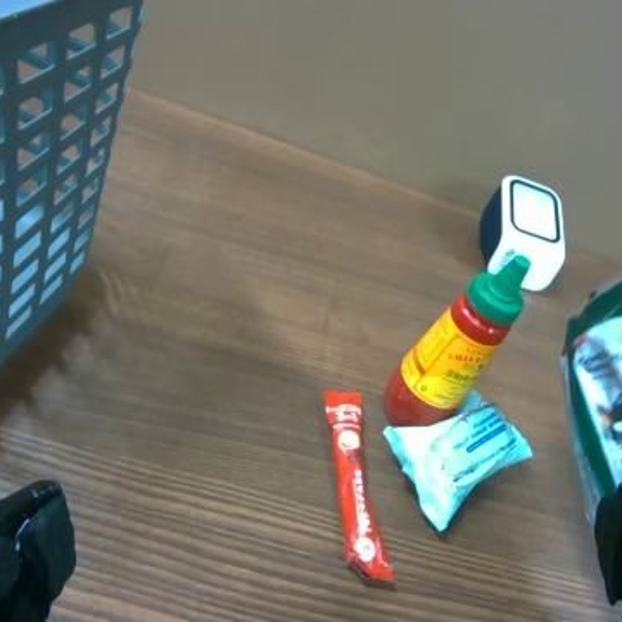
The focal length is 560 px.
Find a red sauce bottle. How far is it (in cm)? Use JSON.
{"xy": [432, 380], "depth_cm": 44.0}
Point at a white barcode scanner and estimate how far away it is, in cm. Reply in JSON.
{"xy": [520, 222], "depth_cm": 68.3}
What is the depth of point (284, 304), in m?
0.54
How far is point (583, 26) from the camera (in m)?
0.64
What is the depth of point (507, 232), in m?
0.67
